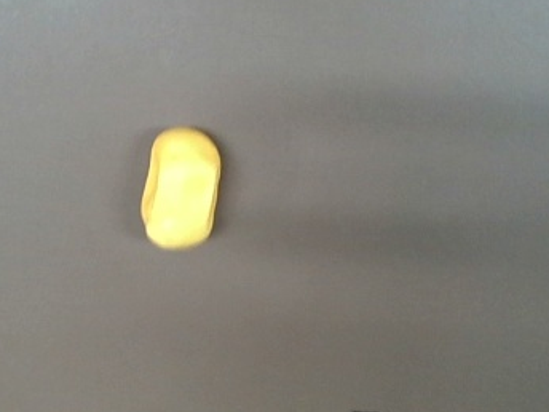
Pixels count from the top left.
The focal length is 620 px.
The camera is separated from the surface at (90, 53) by 0.457 meters.
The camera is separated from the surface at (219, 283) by 0.513 meters.
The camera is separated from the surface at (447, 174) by 0.504 meters.
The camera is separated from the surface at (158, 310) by 0.515 meters.
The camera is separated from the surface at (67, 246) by 0.495 meters.
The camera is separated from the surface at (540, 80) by 0.489 meters.
